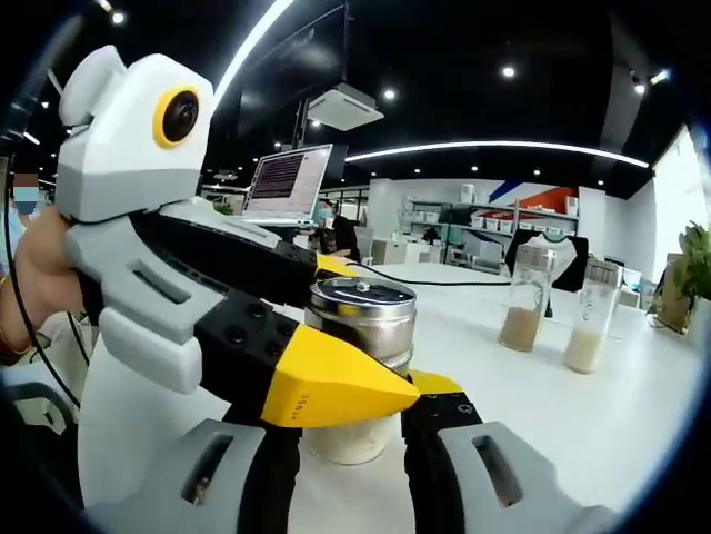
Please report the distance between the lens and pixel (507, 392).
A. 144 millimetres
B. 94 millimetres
A
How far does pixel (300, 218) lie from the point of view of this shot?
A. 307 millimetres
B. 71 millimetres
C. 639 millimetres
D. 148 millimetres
C
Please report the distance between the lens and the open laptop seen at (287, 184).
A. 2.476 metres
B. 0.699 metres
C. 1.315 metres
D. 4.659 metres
B
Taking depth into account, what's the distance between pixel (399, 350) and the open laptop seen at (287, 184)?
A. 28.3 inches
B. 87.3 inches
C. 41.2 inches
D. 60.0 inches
A
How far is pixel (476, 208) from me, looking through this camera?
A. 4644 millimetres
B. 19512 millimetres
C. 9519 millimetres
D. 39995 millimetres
A
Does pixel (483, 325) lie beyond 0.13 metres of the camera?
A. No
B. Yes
B
